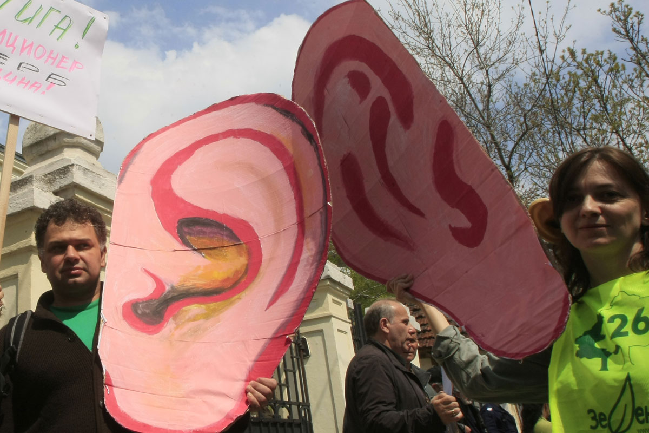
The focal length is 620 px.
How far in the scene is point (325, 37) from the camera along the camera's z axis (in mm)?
2182

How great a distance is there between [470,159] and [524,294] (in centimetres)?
43

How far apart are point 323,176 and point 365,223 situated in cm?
25

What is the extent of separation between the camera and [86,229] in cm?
218

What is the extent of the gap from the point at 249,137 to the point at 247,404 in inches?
37.8

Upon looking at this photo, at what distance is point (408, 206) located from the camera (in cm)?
204

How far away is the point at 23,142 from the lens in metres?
4.30

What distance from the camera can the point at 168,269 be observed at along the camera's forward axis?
215cm

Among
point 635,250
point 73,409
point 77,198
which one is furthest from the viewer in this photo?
point 77,198

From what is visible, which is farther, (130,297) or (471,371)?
(130,297)

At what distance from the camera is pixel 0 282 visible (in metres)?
3.59

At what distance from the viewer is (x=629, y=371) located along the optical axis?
1319 mm

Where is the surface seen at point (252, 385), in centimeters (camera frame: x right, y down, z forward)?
(-21, 50, 186)

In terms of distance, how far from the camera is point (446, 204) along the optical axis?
194 cm

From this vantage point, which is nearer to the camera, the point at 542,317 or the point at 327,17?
the point at 542,317

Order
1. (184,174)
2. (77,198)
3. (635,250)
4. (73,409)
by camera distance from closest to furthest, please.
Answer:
1. (635,250)
2. (73,409)
3. (184,174)
4. (77,198)

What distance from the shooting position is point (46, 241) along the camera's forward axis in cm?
215

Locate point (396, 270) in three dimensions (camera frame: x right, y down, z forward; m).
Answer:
(0.23, 0.17, 2.03)

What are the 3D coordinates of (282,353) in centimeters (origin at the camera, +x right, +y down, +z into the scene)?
(-13, 42, 189)

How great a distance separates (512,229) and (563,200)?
17 centimetres

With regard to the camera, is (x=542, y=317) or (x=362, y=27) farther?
(x=362, y=27)

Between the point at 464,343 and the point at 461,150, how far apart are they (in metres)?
0.57

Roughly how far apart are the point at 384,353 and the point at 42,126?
279 centimetres
